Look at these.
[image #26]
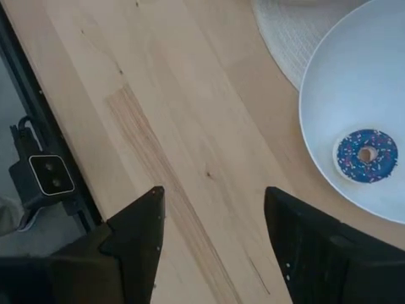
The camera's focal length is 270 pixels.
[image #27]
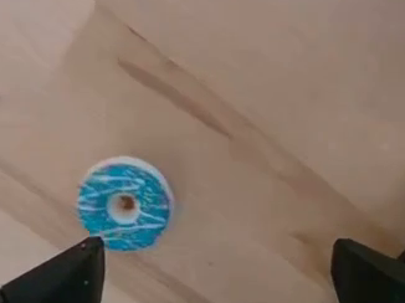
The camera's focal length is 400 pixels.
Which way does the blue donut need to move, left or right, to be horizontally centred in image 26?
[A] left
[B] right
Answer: [A]
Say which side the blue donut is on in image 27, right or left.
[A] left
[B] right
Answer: [A]
